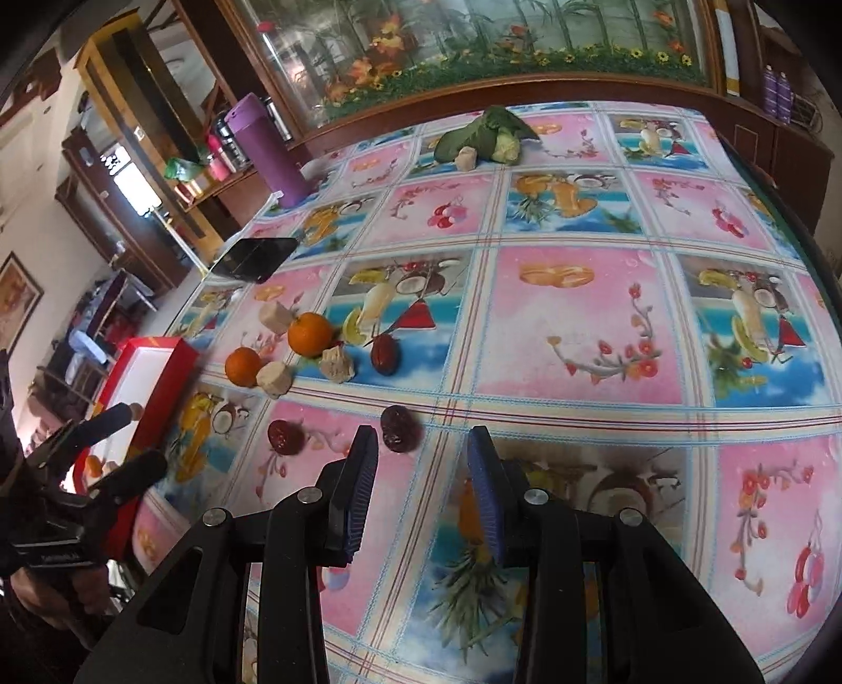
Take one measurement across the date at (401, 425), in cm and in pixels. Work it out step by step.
Physical span ≈ 2.6 cm
Edge pixels: (401, 405), (401, 453)
Apparent span = 453 − 405 = 48 px
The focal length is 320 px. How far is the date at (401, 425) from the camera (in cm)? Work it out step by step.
Depth = focal length × physical span / apparent span = 320 × 2.6 / 48 = 17.3 cm
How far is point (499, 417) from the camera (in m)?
0.168
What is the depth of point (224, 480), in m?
0.201
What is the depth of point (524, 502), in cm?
7.5
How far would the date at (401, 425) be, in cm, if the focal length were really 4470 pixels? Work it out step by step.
Depth = focal length × physical span / apparent span = 4470 × 2.6 / 48 = 242.1 cm
